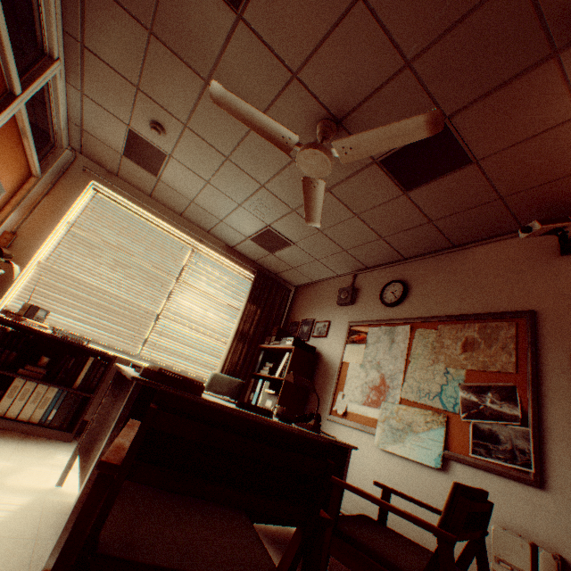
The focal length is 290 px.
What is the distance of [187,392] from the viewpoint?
6.53 ft

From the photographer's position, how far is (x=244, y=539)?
1134mm

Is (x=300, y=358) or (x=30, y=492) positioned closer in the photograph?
(x=30, y=492)

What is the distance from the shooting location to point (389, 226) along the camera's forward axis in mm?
3633

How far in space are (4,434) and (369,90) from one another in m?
4.76

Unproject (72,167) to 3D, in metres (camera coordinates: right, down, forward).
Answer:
(-3.16, -1.76, 4.25)

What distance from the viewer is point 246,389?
16.3 feet

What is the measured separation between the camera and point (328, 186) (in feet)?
11.0

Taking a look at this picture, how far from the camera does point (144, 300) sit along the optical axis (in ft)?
15.3

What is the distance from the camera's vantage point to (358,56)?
2.11 metres

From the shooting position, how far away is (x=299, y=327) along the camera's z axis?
5414 mm

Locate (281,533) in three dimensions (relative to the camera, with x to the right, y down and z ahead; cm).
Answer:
(-4, 250, 289)

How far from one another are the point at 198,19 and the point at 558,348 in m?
3.95

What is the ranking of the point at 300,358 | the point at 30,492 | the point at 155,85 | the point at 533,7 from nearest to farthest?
1. the point at 533,7
2. the point at 30,492
3. the point at 155,85
4. the point at 300,358

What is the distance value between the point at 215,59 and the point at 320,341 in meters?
3.90

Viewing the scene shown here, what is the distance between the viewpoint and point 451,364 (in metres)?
2.98

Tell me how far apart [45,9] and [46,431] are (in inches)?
164

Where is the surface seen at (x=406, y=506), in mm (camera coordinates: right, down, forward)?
(1146, 2094, 2707)

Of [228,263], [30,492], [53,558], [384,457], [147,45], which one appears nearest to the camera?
[53,558]

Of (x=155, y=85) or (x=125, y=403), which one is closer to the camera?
(x=125, y=403)

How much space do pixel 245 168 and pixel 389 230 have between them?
6.52ft

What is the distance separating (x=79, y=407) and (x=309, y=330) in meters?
3.56

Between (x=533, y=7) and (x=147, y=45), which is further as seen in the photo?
(x=147, y=45)
